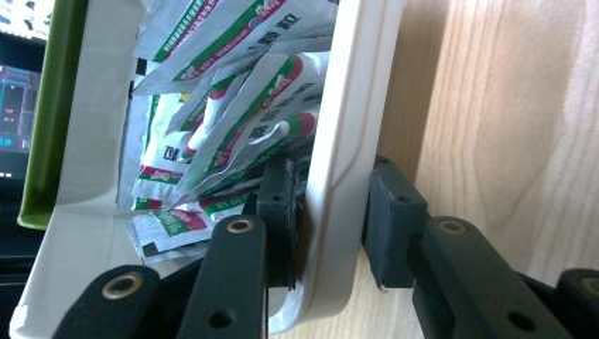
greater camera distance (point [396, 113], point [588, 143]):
point [396, 113]
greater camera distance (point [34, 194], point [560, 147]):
point [34, 194]
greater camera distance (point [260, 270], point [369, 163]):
point [369, 163]
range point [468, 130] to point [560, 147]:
26 millimeters
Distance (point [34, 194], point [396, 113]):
181 millimeters
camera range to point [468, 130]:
104 millimeters
